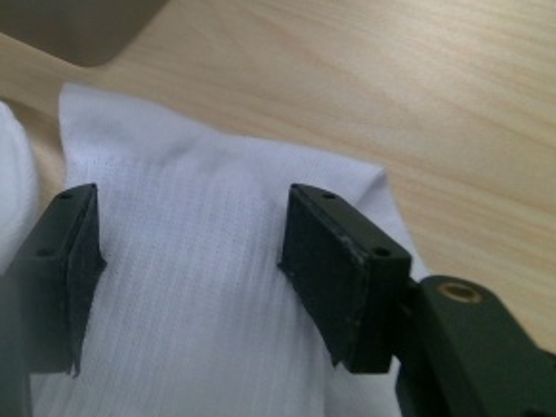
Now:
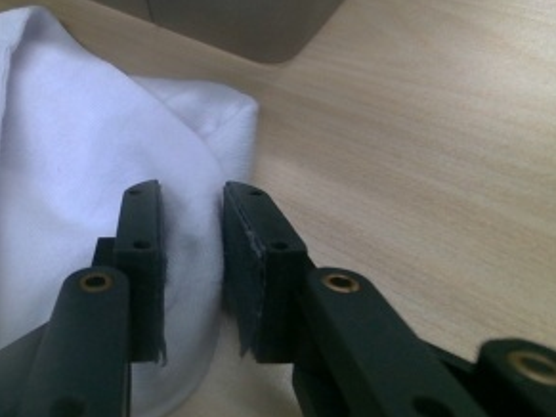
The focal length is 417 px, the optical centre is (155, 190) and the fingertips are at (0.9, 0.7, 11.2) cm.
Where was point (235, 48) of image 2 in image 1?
[54, 51]
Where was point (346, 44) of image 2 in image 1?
[166, 47]
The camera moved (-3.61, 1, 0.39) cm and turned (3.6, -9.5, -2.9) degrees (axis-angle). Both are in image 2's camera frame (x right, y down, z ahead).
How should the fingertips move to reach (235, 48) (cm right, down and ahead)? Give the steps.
Match in image 1: (54, 51)
Lens distortion: small
Without the rotation = (54, 51) rotated by (-3.6, 9.5, 2.9) degrees = (132, 80)
Parallax in x = 132 - 235 = -103 px
Pixels from centre = 132 - 155 = -23 px
Depth = (focal length × move right - pixels from centre × move ahead) / parallax = (417 × (-3.61) - (-23) × 0.39) / (-103) = (-1505.37 - (-8.97)) / (-103) = -1496.4 / (-103) = 14.5 cm
Right of the camera = (x - centre x) × depth / focal length = (235 - 155) × 14.5 / 417 = 2.8 cm
Down from the camera = (y - centre y) × depth / focal length = (48 - 190) × 14.5 / 417 = -4.9 cm
From the fingertips = (right, down, depth) - fingertips = (2.8, -4.9, 14.5) - (0.9, 0.7, 11.2) = (1.9, -5.6, 3.3) cm
Between the fingers? no
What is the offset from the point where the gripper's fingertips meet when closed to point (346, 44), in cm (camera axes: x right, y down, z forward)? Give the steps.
Match in image 1: (166, 47)
Lens distortion: small
Without the rotation = (166, 47) rotated by (-3.6, 9.5, 2.9) degrees = (242, 76)
Parallax in x = 242 - 346 = -104 px
Pixels from centre = 242 - 155 = 87 px
Depth = (focal length × move right - pixels from centre × move ahead) / parallax = (417 × (-3.61) - 87 × 0.39) / (-104) = (-1505.37 - 33.93) / (-104) = -1539.3 / (-104) = 14.8 cm
Right of the camera = (x - centre x) × depth / focal length = (346 - 155) × 14.8 / 417 = 6.8 cm
Down from the camera = (y - centre y) × depth / focal length = (44 - 190) × 14.8 / 417 = -5.2 cm
From the fingertips = (right, down, depth) - fingertips = (6.8, -5.2, 14.8) - (0.9, 0.7, 11.2) = (5.9, -5.9, 3.6) cm
Between the fingers? no
